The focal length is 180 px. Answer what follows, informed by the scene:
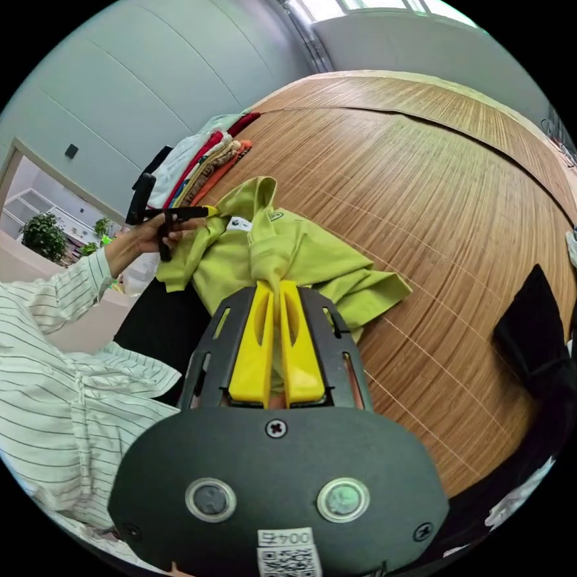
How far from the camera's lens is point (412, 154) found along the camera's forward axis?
282mm

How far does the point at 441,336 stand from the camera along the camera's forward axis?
6.98 inches

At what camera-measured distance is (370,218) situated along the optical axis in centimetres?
27.2

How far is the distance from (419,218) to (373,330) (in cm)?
19.5

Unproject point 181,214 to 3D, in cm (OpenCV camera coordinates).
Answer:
(-22.9, -16.1, 33.8)

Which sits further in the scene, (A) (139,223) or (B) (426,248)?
(A) (139,223)

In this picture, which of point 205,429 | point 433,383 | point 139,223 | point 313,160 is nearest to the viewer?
point 205,429

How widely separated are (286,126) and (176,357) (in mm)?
823

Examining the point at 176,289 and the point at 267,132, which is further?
the point at 267,132

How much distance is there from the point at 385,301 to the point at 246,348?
0.201 metres

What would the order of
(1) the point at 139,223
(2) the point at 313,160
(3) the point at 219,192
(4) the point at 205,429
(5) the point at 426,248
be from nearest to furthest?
1. (4) the point at 205,429
2. (5) the point at 426,248
3. (1) the point at 139,223
4. (2) the point at 313,160
5. (3) the point at 219,192

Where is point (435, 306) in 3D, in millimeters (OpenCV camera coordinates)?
(191, 23, 193)

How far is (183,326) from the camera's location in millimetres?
387

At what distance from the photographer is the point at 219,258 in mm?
361

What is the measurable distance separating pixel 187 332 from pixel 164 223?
0.255 metres

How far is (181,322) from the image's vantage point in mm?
389

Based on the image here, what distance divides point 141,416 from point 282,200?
0.512 metres

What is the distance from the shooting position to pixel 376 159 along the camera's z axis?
0.314m

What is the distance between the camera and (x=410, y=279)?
218 mm

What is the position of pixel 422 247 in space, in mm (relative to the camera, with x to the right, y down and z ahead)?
(197, -60, 224)

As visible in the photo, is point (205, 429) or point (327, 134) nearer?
point (205, 429)

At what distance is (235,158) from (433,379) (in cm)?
77.5

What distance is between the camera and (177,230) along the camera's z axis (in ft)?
1.164
